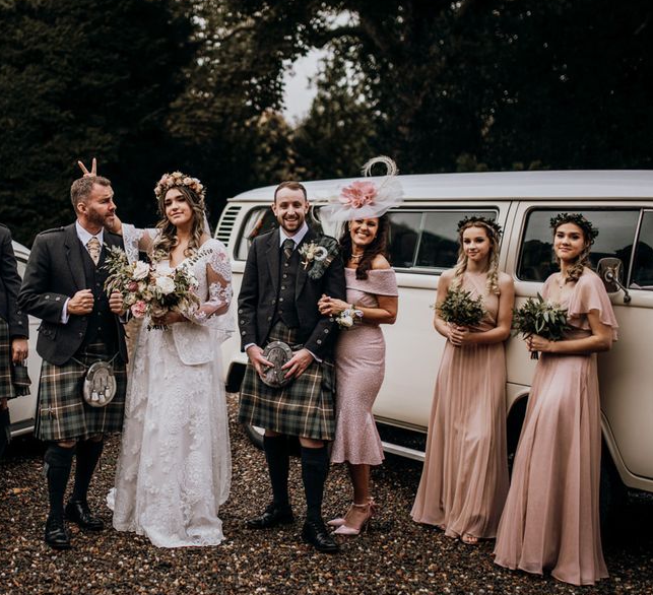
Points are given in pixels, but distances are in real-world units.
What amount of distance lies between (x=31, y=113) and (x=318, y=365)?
10.4 meters

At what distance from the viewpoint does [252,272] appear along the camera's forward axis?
201 inches

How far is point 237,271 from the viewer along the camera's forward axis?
7536mm

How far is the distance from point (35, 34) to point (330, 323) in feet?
36.8

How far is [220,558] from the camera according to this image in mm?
4759

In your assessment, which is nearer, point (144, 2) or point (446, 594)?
point (446, 594)

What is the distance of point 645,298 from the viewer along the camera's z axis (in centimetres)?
472

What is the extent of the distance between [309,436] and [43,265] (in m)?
1.92

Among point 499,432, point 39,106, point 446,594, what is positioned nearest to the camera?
point 446,594

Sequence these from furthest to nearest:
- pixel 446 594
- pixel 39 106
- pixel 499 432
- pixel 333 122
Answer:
pixel 333 122 > pixel 39 106 > pixel 499 432 > pixel 446 594

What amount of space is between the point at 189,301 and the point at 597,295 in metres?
2.38

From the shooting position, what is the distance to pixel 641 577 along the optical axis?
15.7ft

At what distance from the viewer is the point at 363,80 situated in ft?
64.9

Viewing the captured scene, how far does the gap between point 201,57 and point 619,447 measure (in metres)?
14.7

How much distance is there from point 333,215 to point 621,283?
6.04 feet

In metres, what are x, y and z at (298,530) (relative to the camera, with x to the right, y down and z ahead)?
(-0.19, 1.52, 5.28)

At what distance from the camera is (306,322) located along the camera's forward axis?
4.94 m

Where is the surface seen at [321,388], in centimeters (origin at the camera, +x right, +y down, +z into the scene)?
(-3, 56, 494)

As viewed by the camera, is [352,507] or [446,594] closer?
[446,594]

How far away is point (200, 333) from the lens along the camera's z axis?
5.02m

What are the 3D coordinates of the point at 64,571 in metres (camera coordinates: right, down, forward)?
(-1.47, 1.53, 4.52)

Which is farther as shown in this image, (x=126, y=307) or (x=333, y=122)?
(x=333, y=122)

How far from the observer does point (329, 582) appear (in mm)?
4511
